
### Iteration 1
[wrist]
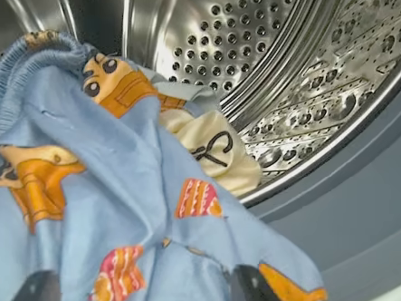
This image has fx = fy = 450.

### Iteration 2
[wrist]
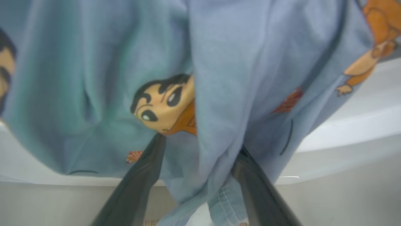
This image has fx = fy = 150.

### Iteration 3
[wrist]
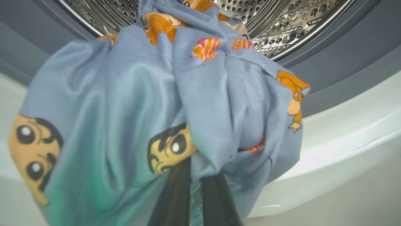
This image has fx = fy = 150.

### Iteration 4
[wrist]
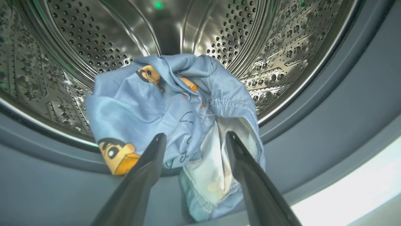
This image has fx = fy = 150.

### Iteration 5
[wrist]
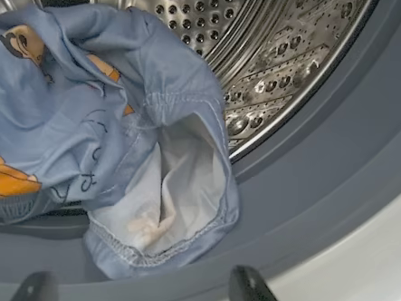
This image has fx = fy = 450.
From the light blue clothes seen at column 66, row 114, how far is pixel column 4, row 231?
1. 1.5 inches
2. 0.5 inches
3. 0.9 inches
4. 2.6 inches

4

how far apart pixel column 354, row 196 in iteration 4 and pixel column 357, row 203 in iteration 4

0.6 inches

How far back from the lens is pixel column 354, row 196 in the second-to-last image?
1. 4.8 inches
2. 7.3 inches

1

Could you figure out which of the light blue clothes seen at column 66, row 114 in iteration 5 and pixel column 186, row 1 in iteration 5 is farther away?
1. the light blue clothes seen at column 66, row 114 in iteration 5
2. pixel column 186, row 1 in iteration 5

2

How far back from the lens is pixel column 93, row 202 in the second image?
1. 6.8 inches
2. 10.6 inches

2

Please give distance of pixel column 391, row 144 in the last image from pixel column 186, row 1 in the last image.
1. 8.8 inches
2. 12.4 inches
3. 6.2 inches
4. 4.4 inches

2

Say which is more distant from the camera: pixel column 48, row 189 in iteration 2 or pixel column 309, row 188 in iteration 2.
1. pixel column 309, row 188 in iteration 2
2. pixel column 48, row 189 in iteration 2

1

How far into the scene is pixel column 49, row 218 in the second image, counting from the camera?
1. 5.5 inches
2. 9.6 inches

2

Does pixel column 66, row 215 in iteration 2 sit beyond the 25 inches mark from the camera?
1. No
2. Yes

1

